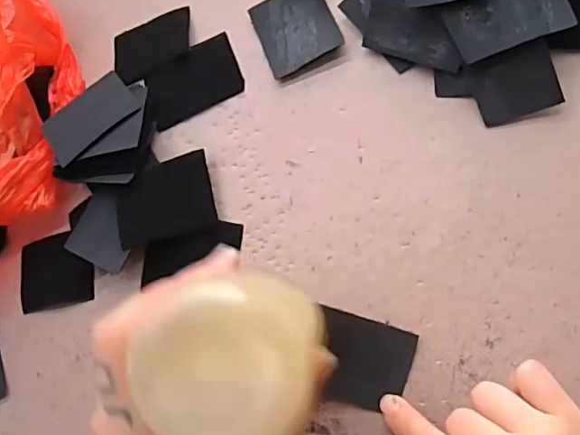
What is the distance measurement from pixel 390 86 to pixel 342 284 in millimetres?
127

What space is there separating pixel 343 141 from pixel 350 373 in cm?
13.8

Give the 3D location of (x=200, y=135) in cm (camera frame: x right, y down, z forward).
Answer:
(-6.0, -5.5, 36.1)

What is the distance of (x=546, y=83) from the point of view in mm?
296

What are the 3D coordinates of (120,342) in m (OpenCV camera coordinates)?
(-0.062, 0.042, 0.189)

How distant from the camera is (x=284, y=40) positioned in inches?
14.15

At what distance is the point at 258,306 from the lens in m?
0.188

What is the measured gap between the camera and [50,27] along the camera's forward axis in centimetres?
38.3

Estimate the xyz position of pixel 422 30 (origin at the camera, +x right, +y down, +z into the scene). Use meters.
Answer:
(0.077, -0.117, 0.321)

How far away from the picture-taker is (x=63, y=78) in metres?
0.392

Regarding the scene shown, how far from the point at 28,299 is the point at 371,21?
29.9cm

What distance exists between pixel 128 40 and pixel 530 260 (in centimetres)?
32.4

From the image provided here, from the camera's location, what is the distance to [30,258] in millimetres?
373

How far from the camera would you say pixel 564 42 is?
0.306 meters

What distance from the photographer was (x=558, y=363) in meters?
0.276

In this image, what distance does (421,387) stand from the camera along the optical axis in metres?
0.292
